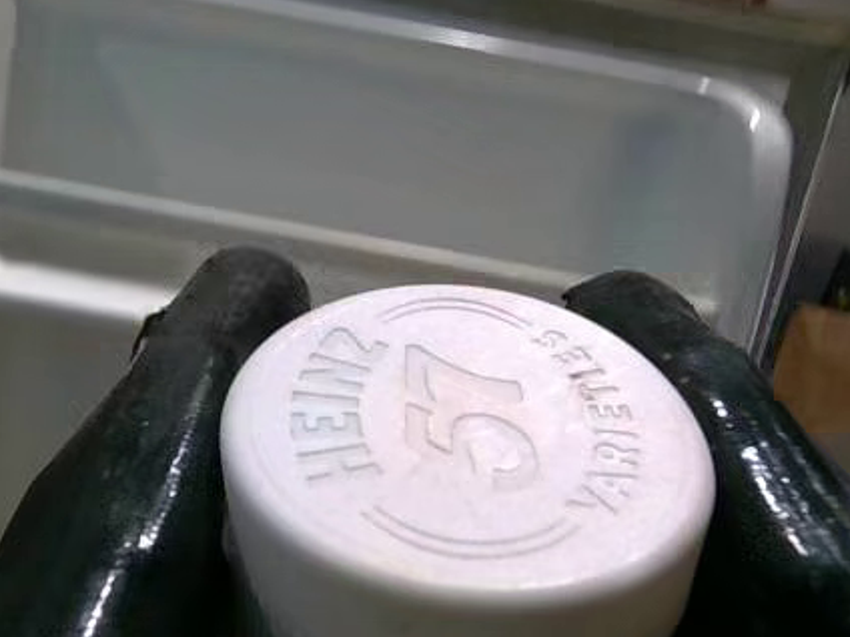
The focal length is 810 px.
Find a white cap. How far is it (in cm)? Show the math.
Position in the image: (470, 481)
Opposite edges: (231, 519), (706, 519)
Span in pixels = 706 - 231 = 475 px
Real span: about 3.4 cm
Distance from the camera = focal length * real span / span in pixels = 810 * 3.4 / 475 = 5.8 cm
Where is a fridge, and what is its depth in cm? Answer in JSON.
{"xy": [11, 93], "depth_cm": 35.5}
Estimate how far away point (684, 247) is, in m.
0.35
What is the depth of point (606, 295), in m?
0.09
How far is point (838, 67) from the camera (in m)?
0.36
